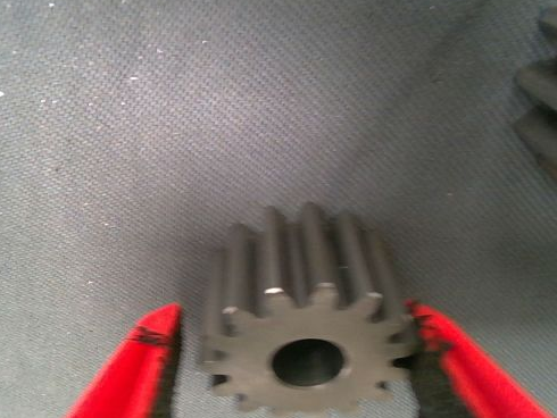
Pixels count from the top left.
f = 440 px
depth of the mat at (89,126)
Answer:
It's about 7.8 cm away.
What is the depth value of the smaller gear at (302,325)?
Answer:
It's roughly 7.5 cm from the lens.
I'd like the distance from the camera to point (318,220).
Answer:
I'd say 8.7 cm.
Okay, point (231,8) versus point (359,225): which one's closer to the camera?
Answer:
It's point (231,8).
